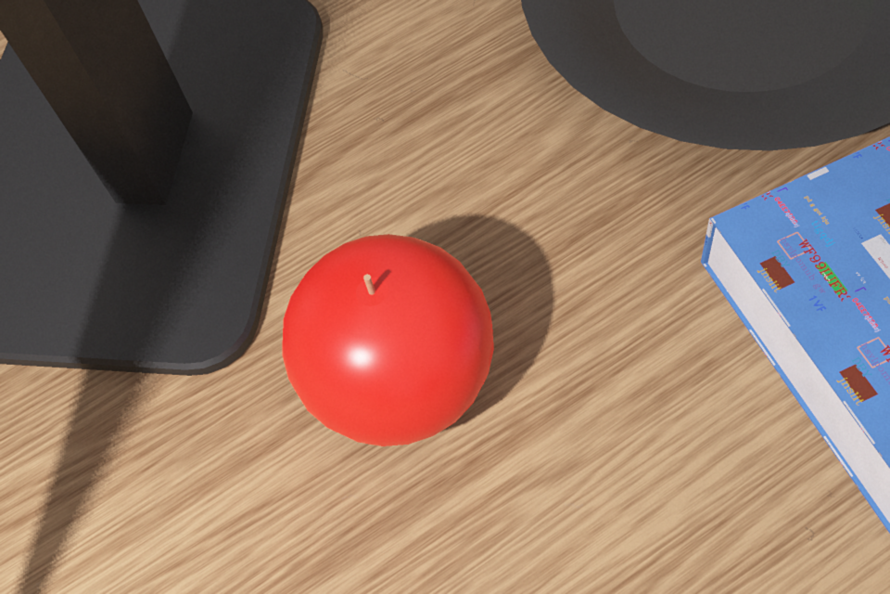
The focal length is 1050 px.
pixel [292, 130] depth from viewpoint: 506 mm
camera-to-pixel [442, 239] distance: 478 mm
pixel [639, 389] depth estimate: 432 mm
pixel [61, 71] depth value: 413 mm
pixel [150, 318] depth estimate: 462 mm
